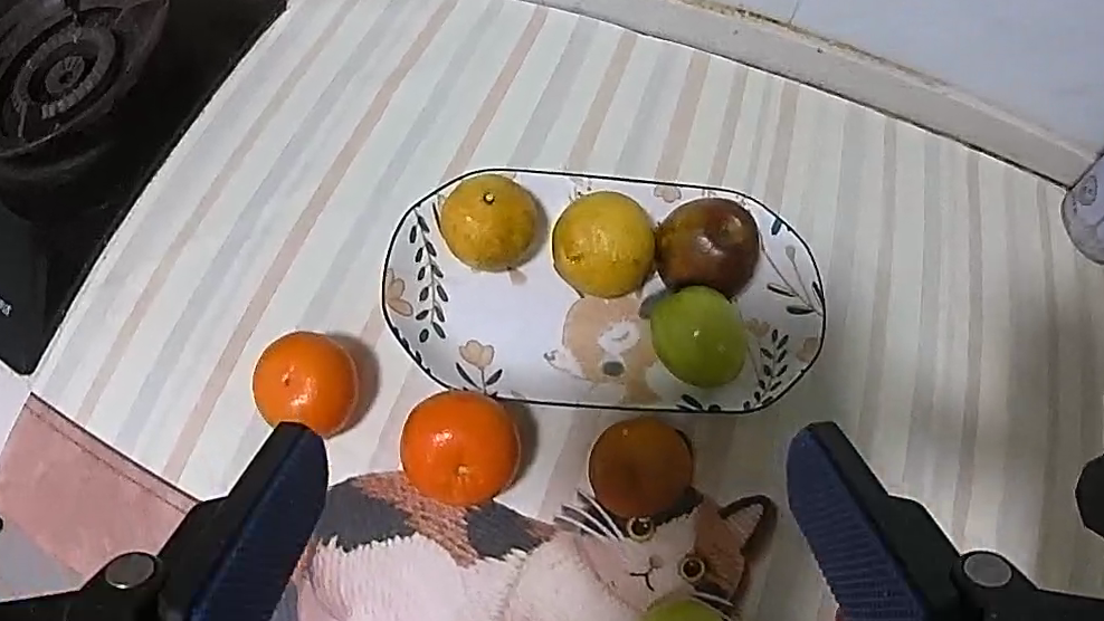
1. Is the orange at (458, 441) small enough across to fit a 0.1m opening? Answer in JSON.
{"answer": true}
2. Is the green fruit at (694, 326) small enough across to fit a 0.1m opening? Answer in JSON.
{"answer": true}
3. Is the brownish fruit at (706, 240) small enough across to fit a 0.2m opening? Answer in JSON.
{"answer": true}
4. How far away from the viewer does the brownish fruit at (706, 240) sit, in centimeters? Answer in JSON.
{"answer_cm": 40.1}
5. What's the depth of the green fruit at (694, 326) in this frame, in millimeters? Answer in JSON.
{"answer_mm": 377}
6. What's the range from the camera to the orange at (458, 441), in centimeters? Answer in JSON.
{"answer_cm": 34.0}
